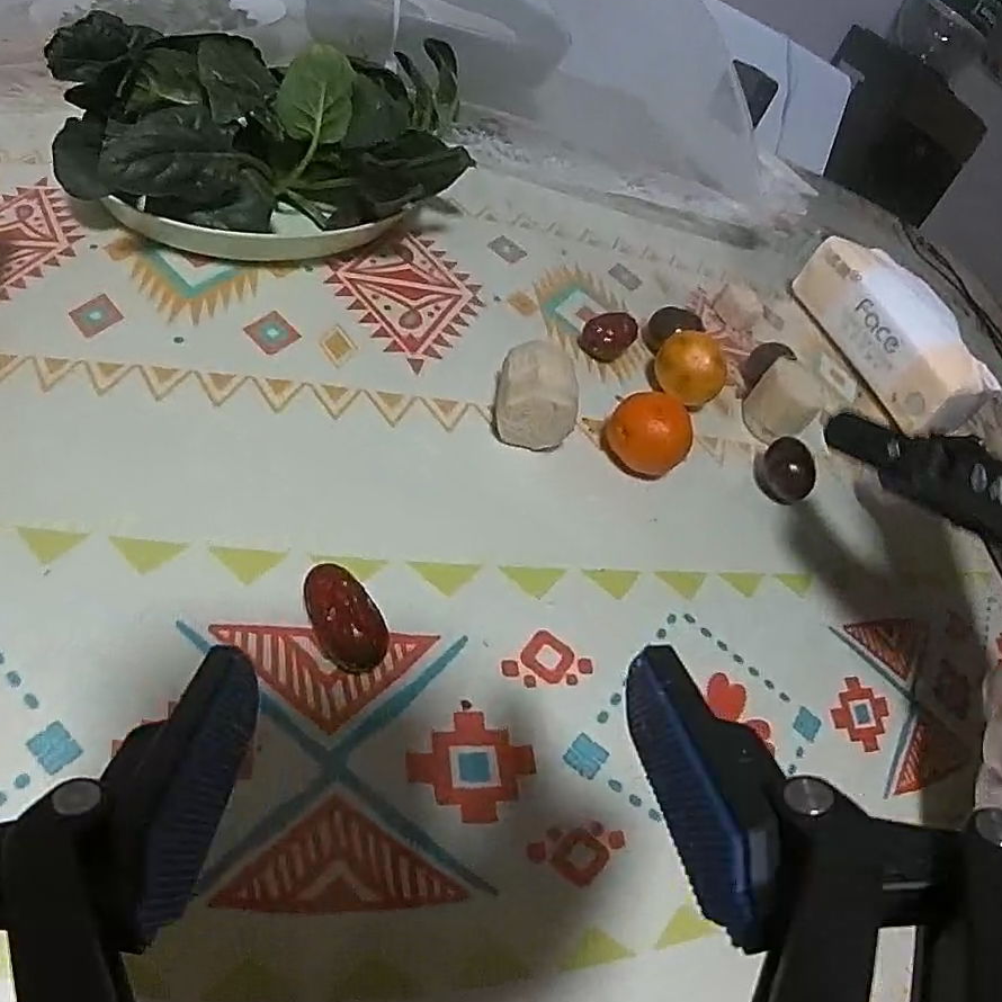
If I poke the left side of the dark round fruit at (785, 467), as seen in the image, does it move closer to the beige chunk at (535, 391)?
no
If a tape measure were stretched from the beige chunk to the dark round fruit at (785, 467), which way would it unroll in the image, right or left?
right
